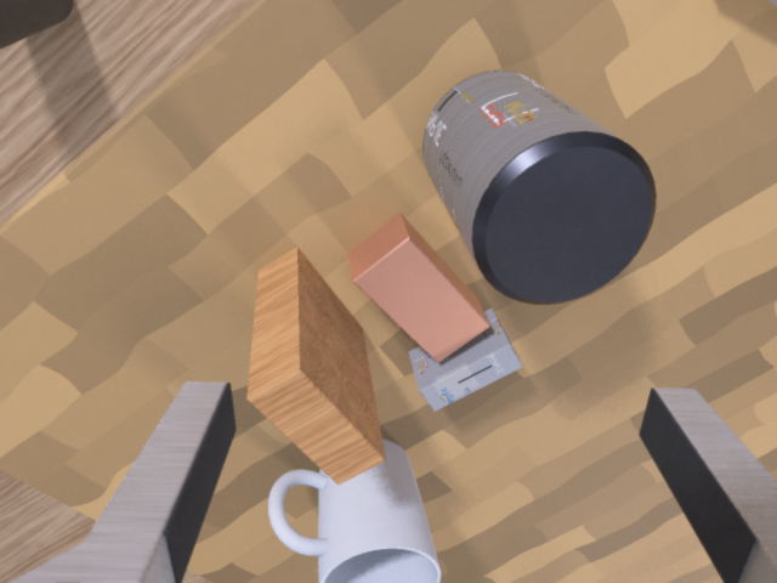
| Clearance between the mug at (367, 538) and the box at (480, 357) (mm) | 64 |
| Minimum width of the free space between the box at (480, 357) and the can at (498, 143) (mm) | 74 |
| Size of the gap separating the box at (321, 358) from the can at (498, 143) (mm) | 84 |
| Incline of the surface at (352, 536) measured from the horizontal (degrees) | 89 |
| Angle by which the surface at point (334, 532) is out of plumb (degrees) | 2 |
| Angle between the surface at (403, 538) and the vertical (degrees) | 1 |
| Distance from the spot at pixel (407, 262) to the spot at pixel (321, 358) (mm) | 74 |
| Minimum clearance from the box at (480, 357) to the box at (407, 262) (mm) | 6 |
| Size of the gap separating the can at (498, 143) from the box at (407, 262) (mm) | 25 |
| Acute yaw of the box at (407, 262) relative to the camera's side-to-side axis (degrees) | 51 |
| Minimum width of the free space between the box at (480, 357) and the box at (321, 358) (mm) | 37 |
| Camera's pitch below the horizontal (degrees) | 57 |
